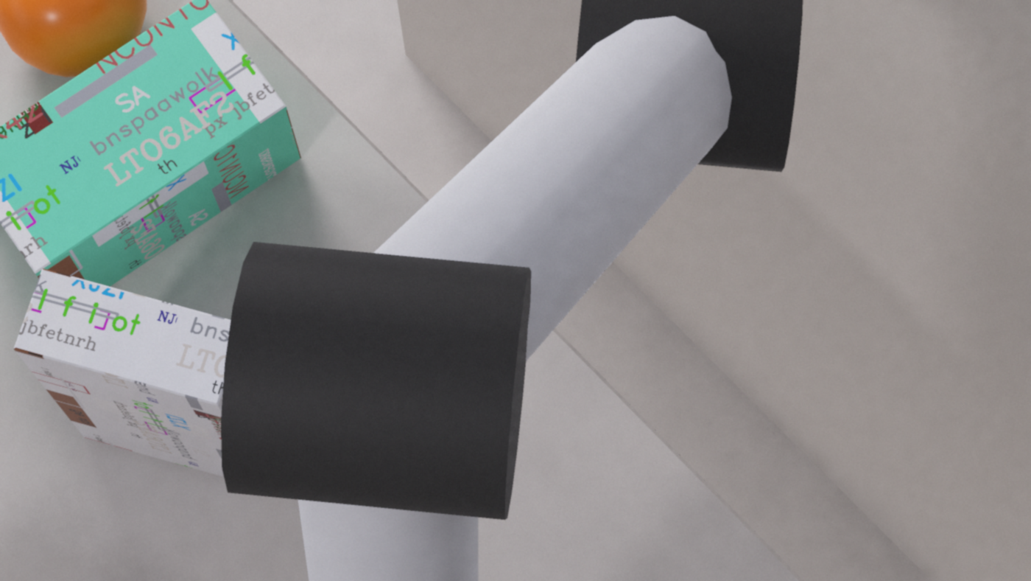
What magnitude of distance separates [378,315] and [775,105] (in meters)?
0.256

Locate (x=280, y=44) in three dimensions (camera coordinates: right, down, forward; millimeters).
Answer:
(-196, -205, 2044)

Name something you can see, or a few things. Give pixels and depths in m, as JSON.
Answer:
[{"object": "box", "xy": [129, 368], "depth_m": 1.032}]

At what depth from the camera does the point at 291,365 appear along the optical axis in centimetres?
67.7

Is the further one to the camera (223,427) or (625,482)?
(625,482)

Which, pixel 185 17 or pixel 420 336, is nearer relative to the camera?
pixel 420 336

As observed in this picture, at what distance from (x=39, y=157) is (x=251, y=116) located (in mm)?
102

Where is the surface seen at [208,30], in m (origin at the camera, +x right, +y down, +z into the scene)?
(-0.148, -0.125, 1.174)

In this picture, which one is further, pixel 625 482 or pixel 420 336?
pixel 625 482

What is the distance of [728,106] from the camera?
886 millimetres

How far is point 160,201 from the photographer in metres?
1.164

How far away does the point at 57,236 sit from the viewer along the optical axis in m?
1.145

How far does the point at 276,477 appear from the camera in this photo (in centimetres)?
69.1

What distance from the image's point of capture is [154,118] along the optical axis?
1.161 metres

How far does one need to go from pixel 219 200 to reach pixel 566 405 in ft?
0.655

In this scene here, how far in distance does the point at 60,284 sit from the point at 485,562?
0.258 meters

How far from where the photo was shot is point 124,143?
45.59 inches

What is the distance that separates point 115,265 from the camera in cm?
119.5
